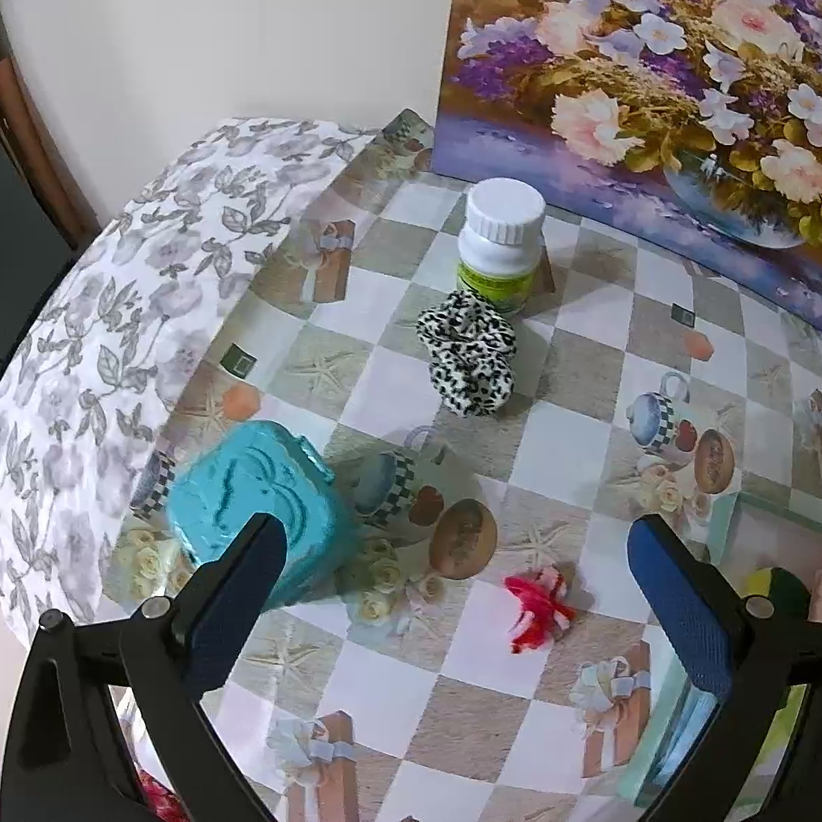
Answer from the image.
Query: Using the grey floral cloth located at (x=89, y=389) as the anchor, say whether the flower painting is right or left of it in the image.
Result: right
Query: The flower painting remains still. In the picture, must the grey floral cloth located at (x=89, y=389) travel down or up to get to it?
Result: up
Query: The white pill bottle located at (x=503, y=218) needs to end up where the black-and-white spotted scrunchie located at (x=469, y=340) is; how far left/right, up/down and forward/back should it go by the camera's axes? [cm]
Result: left 2.0 cm, down 6.9 cm, forward 4.7 cm
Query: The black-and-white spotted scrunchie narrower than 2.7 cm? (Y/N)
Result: N
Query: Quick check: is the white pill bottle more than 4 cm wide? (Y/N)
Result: Y
